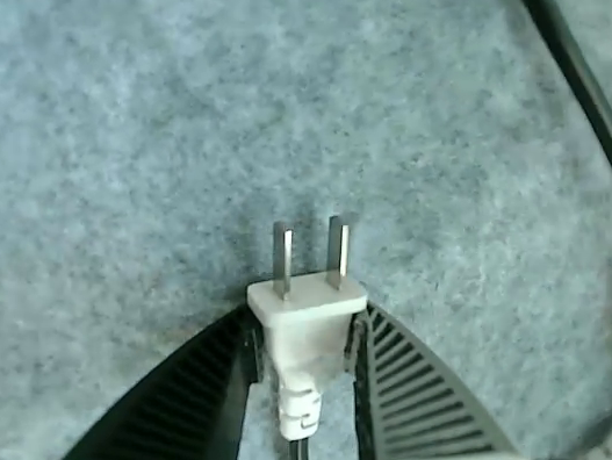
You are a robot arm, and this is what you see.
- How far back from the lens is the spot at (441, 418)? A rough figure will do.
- 9cm
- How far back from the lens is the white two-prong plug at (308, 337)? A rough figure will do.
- 11cm
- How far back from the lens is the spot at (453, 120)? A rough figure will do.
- 12cm
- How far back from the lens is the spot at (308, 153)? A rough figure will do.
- 11cm
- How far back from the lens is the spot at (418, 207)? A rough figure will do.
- 12cm
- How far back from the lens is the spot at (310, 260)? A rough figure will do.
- 12cm
